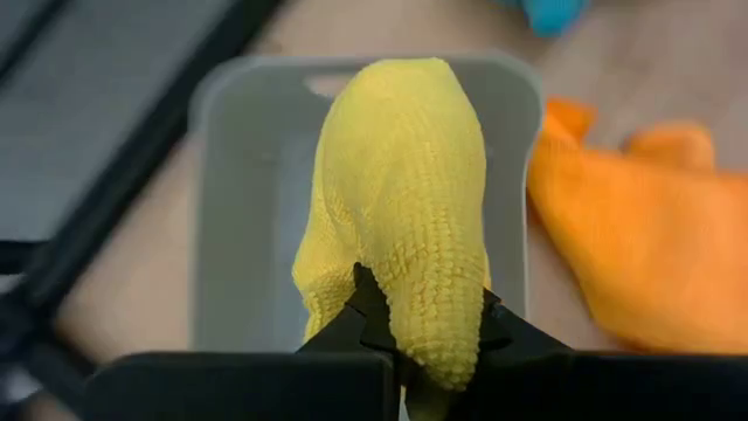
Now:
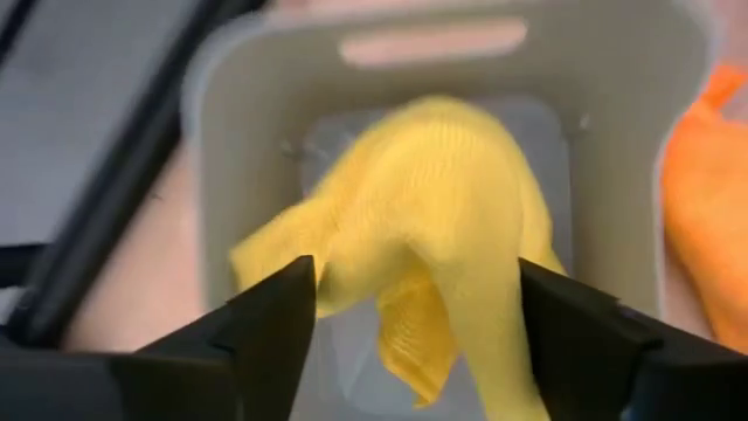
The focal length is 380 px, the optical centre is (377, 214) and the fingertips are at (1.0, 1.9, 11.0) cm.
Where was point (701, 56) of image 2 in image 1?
[536, 105]
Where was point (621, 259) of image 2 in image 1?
[504, 249]
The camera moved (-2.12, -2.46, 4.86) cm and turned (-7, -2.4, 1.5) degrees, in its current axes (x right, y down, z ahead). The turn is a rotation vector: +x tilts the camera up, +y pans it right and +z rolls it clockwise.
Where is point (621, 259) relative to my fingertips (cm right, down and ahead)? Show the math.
In image 1: (504, 249)
Lens distortion: small
Corrected for the turn = (504, 249) rotated by (7, 2.4, -1.5) degrees = (522, 199)
Disparity in x = 522 - 621 = -99 px
Pixels from centre = 522 - 377 = 145 px
Depth = (focal length · move right - pixels from centre · move ahead) / disparity = (380 · (-2.12) - 145 · 4.86) / (-99) = (-805.6 - 704.7) / (-99) = -1510.3 / (-99) = 15.3 cm
Right of the camera = (x - centre x) · depth / focal length = (621 - 377) · 15.3 / 380 = 9.8 cm
Down from the camera = (y - centre y) · depth / focal length = (259 - 214) · 15.3 / 380 = 1.8 cm
Offset = (right, down, depth) - fingertips = (9.8, 1.8, 15.3) - (1.0, 1.9, 11.0) = (8.8, -0.1, 4.3) cm
Is that point where the fingertips would close? no
